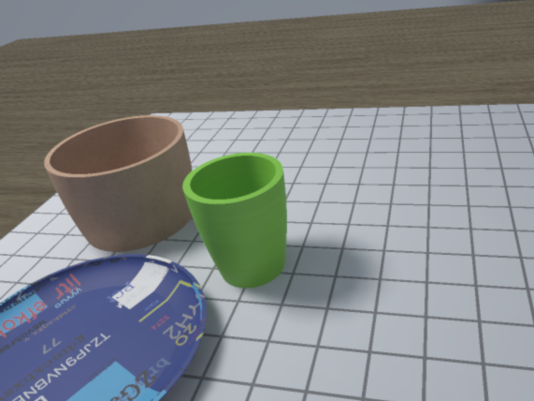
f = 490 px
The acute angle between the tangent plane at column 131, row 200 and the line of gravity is 3°.
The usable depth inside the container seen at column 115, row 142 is 6.2 cm.
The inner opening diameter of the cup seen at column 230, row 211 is 5.2 cm.
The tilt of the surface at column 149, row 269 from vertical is 56°.
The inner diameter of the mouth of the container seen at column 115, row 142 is 9.3 cm.
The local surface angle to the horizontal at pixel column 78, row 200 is 87°.
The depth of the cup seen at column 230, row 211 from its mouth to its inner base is 6.4 cm.
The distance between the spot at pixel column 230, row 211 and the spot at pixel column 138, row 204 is 10.1 cm.
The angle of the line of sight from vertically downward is 58°.
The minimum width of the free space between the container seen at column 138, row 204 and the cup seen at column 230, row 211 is 4.3 cm.
